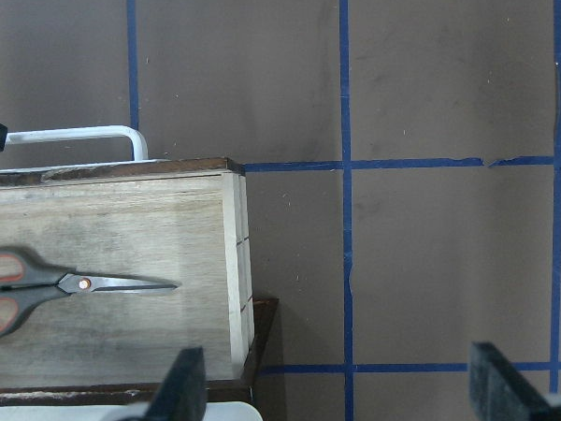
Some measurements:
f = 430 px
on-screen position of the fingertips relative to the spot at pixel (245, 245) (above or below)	below
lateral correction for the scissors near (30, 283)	left
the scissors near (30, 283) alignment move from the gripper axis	0.256 m left and 0.042 m down
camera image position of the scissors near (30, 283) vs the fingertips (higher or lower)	higher
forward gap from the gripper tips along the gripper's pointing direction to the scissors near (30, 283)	0.220 m
